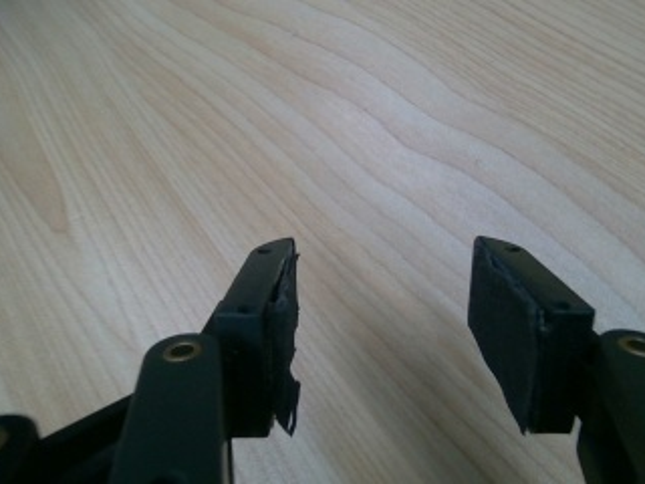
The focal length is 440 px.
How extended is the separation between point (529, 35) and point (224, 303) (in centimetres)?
14.7

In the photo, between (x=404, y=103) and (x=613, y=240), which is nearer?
(x=613, y=240)

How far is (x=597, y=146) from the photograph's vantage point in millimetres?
131

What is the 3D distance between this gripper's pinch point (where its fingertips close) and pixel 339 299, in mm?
23

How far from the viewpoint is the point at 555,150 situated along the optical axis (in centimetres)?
13.3

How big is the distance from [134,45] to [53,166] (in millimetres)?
62

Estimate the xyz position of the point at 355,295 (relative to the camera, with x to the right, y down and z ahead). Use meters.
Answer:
(0.010, 0.016, 0.128)

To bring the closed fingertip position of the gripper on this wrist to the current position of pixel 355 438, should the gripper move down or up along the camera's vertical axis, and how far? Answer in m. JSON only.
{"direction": "down", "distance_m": 0.045}

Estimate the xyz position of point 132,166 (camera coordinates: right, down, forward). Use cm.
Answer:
(-6.9, -2.8, 16.4)

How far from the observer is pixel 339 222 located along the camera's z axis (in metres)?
0.138

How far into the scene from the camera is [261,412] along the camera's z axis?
71mm

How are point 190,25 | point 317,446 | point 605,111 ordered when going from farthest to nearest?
point 190,25 > point 605,111 > point 317,446

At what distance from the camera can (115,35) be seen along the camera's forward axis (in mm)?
194

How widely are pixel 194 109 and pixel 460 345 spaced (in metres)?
0.127

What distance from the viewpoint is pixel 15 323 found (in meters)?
0.148

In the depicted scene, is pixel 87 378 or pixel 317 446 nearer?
pixel 317 446

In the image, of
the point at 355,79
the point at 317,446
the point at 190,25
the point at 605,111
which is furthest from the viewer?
the point at 190,25

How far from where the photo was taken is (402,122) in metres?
0.148

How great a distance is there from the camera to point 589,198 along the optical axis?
0.411 feet

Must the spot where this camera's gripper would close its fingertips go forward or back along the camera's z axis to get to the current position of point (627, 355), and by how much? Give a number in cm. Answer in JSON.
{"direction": "back", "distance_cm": 5.2}

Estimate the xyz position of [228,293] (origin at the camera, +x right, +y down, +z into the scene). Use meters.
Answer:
(-0.016, 0.009, 0.076)

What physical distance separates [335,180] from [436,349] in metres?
0.062

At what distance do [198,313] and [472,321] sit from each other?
83 millimetres

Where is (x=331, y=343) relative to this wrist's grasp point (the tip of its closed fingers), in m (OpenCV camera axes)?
(-0.013, 0.022, 0.013)

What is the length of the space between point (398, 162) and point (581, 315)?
0.089 metres

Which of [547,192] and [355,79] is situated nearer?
[547,192]

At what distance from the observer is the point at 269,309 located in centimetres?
7.3
